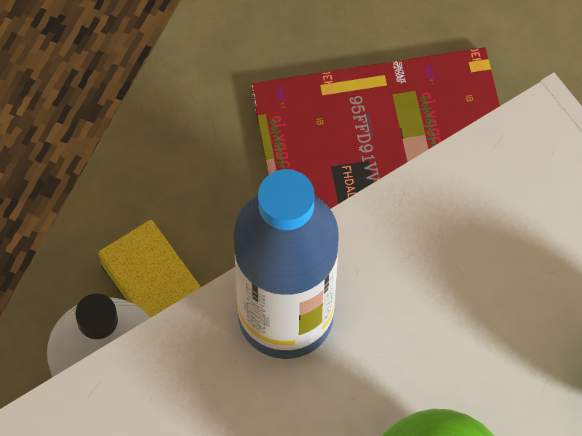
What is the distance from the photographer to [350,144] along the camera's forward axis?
187.2 centimetres

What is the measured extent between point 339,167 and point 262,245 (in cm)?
76.2

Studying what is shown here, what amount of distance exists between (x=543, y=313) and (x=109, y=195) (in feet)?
2.332

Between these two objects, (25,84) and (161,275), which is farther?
(25,84)

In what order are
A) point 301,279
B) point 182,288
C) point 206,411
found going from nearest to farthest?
point 301,279 < point 206,411 < point 182,288

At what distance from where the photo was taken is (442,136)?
1876 millimetres

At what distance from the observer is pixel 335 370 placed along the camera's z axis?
4.013 ft

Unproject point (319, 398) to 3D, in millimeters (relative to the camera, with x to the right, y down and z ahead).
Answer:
(17, 108, 1216)

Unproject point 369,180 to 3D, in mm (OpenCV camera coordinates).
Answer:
(72, -34, 1857)

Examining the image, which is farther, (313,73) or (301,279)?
(313,73)

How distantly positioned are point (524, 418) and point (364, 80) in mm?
736

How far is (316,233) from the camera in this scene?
110.5 centimetres

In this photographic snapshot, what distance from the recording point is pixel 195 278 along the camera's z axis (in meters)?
1.834

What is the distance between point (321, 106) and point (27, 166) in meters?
0.837

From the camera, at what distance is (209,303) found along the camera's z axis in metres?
1.241

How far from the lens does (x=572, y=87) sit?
1.917 metres

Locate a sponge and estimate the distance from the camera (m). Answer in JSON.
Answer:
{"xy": [147, 269], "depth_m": 1.804}

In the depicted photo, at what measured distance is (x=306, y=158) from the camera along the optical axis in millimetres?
1866
